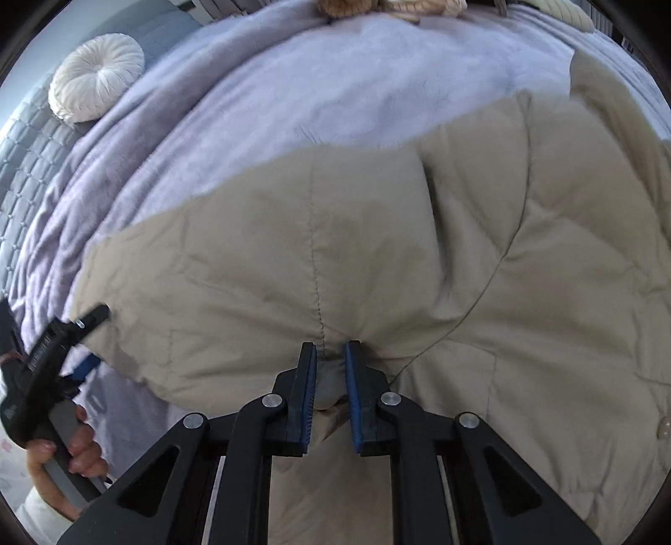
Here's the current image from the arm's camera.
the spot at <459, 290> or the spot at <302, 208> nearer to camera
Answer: the spot at <459, 290>
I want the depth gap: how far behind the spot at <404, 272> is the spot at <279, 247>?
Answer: around 2.3 centimeters
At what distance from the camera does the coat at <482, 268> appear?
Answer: around 10.8 centimeters
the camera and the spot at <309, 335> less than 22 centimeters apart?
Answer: yep
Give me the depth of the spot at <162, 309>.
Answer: around 15.2 centimeters
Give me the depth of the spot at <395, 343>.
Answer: around 11.6 centimeters
